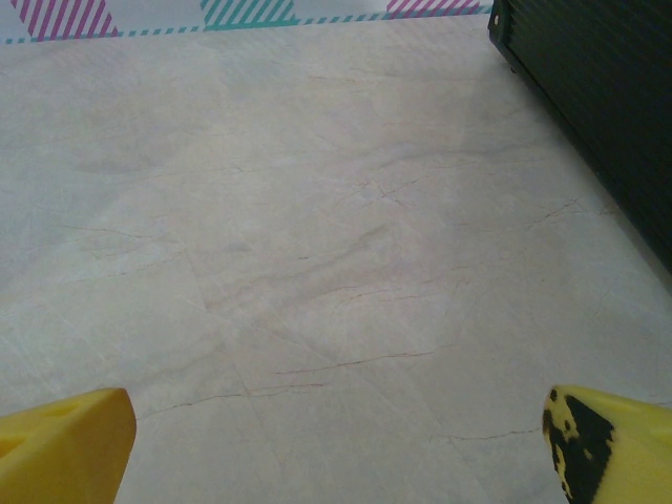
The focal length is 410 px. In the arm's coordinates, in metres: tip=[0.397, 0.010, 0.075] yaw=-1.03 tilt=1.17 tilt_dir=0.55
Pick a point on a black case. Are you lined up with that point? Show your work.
Black case: pixel (600, 104)
Where the gripper would land if lowered straight down: (344, 475)
Offset right in the picture ≈ 0.129 m
Offset up in the picture ≈ 0.151 m
Picture right, in the arm's axes = (cos(yaw), sin(yaw)) = (cos(-1.03), sin(-1.03)) = (0.515, -0.857)
Picture up, in the arm's axes = (-sin(yaw), cos(yaw)) = (0.857, 0.515)
Move = offset right × picture right + offset up × picture up = 0.129 × (0.515, -0.857) + 0.151 × (0.857, 0.515) = (0.196, -0.033) m
Goal = tip + move = (0.397, 0.010) + (0.196, -0.033) = (0.593, -0.023) m
Distance to move = √(0.196² + (-0.033)²) = 0.199 m
Lined up (within 0.02 m)? 0.199 ≥ 0.02, so no
